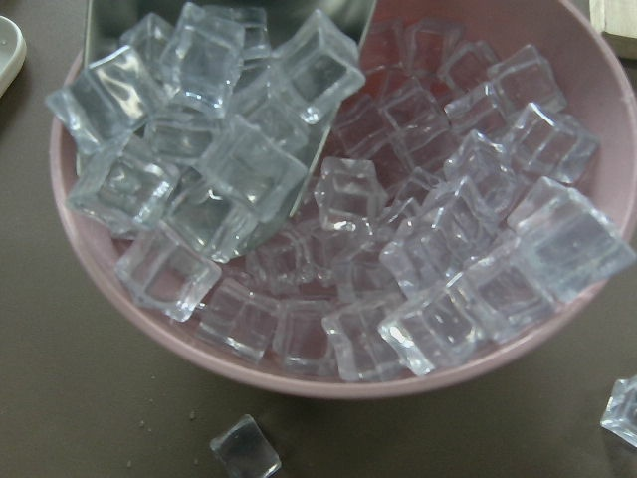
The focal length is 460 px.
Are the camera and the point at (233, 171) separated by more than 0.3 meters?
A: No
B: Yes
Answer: A
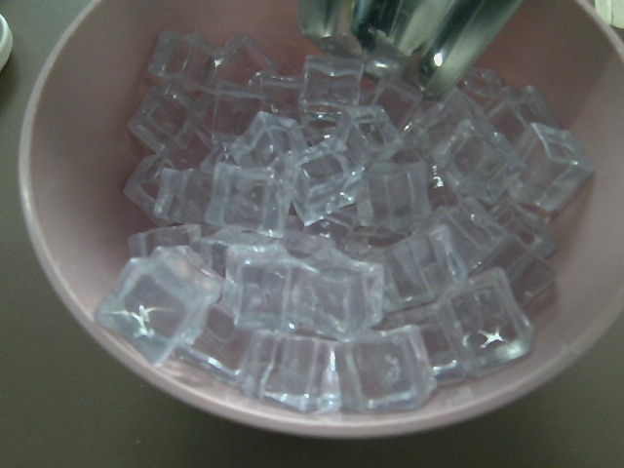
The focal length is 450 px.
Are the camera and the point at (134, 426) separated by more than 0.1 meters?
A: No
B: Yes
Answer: B
